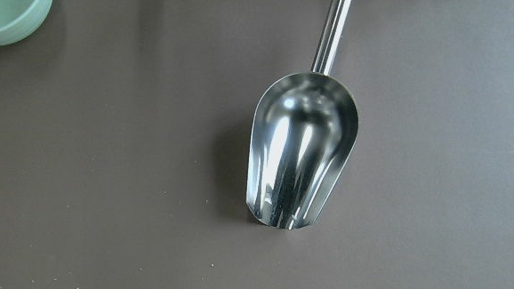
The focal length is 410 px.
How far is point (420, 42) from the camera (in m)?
0.431
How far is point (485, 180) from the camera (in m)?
0.409
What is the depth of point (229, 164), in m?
0.417
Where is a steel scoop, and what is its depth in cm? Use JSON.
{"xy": [301, 159], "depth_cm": 39.5}
